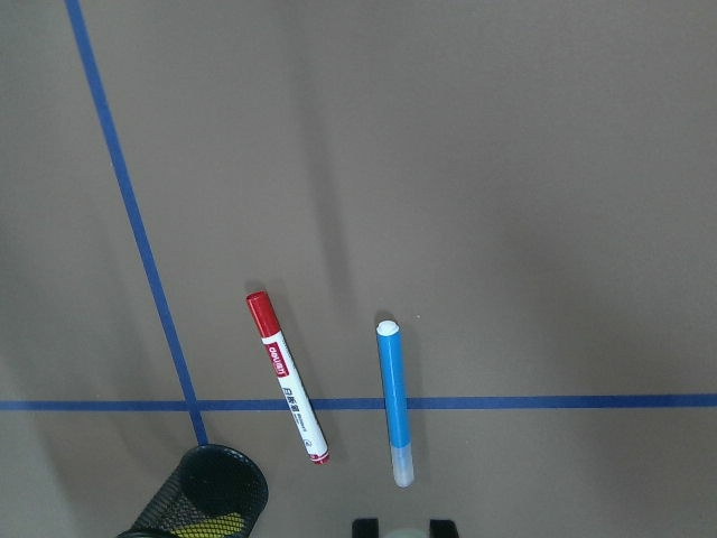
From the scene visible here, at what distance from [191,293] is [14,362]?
0.639 ft

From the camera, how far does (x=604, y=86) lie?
286mm

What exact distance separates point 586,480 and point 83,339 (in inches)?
15.91

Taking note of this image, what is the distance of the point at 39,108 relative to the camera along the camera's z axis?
1.179ft

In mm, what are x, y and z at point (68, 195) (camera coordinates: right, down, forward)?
(-213, -53, 379)

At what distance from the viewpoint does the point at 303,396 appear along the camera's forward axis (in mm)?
385

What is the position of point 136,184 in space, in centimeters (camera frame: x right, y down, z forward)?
(-15.7, -5.8, 36.4)

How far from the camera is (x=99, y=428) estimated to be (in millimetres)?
453

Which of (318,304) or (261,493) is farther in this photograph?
(261,493)

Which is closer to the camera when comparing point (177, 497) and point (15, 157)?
point (15, 157)

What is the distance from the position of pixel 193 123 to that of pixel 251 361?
178 millimetres

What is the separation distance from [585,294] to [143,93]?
31.4 cm

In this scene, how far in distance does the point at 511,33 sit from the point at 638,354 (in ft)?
0.705

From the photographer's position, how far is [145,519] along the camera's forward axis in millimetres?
378

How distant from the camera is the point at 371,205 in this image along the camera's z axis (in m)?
0.336

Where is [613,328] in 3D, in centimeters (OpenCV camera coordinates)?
(16.3, 4.0, 33.1)

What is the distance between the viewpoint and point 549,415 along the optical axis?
1.185 feet

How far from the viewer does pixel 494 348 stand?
35.2cm

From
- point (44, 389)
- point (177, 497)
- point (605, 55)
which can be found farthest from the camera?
point (44, 389)

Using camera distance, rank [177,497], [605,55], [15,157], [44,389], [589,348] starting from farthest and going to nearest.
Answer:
[44,389] → [177,497] → [15,157] → [589,348] → [605,55]

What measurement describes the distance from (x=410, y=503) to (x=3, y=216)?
1.275 ft

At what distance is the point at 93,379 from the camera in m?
0.434

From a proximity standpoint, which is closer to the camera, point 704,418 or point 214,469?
point 704,418
